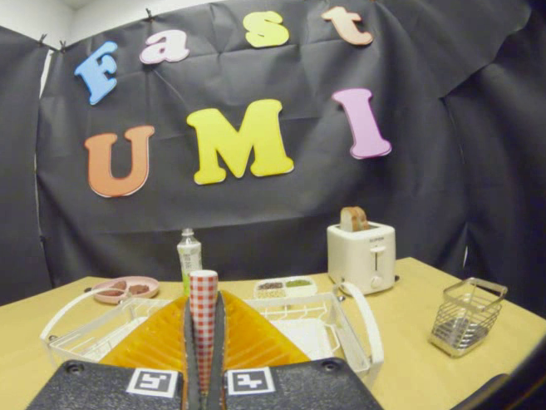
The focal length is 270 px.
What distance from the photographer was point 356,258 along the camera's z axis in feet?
1.901

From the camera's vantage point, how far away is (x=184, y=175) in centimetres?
93.3

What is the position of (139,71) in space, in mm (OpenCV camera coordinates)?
(-549, -678, 922)

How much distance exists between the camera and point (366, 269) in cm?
56.8

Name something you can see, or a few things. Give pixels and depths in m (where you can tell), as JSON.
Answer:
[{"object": "small wire basket", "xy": [466, 316]}, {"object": "white wire dish rack", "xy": [356, 322]}, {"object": "white toaster", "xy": [362, 256], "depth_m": 0.572}, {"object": "red-and-white checked plate", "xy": [203, 291]}, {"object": "small bottle", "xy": [189, 255], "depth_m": 0.643}, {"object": "white compartment tray", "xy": [284, 288], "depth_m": 0.693}]

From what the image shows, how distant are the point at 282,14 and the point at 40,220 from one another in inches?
61.50

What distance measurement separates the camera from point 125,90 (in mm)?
917

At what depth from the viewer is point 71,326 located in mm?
399

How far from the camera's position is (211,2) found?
0.942 metres

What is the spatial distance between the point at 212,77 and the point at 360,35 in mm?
739

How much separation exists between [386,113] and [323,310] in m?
0.854

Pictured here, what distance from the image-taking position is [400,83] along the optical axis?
36.91 inches

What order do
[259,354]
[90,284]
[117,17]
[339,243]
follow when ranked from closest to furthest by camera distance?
[259,354], [339,243], [90,284], [117,17]

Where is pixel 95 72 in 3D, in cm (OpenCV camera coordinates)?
(-79.1, -72.2, 89.9)

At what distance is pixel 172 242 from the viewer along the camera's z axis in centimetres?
92.1

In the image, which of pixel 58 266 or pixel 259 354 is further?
pixel 58 266

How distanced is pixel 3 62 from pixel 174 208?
1.175 m

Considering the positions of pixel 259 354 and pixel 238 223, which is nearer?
pixel 259 354
